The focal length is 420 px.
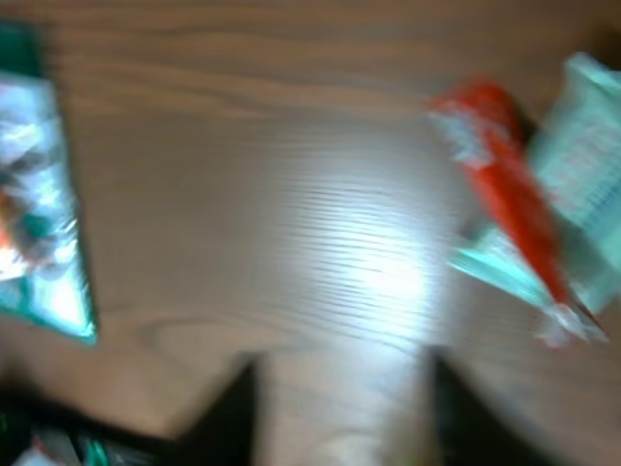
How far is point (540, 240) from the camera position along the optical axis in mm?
202

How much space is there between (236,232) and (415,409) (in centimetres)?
20.0

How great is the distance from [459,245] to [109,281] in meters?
0.33

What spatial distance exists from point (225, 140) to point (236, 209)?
51 millimetres

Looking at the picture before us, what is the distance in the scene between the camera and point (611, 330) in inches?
9.62

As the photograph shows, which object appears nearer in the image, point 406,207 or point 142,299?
point 406,207

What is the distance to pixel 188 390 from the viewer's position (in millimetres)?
441

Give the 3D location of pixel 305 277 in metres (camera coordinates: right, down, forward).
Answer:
(-0.003, 0.033, 0.318)

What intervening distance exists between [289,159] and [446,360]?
0.599ft

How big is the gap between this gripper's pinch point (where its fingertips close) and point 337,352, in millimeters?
251

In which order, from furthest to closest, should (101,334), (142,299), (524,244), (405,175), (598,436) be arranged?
(101,334)
(142,299)
(598,436)
(405,175)
(524,244)

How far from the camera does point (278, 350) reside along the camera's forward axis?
36.3cm

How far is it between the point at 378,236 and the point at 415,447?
195mm

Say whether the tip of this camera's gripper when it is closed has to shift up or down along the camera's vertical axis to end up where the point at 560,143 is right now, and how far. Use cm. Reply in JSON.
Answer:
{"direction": "up", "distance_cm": 7.9}

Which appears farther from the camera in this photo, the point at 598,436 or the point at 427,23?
the point at 598,436

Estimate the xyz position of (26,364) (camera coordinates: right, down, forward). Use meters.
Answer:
(-0.359, 0.167, 0.553)

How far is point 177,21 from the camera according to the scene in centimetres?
26.9

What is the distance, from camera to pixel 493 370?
0.29 m

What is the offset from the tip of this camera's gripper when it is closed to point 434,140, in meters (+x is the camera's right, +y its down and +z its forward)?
(0.066, -0.088, 0.144)

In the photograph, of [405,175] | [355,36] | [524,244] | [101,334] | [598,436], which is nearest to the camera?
[524,244]

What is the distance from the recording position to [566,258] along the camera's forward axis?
20.9 cm

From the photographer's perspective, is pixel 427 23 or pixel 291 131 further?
pixel 291 131

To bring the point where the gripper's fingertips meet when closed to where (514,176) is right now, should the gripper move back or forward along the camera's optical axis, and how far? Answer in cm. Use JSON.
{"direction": "forward", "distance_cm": 11.3}

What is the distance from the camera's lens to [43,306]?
45.4 cm

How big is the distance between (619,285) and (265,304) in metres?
0.24

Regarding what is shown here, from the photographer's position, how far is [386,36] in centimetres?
22.5

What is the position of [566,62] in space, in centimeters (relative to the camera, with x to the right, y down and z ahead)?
(12.6, -8.4, 19.7)
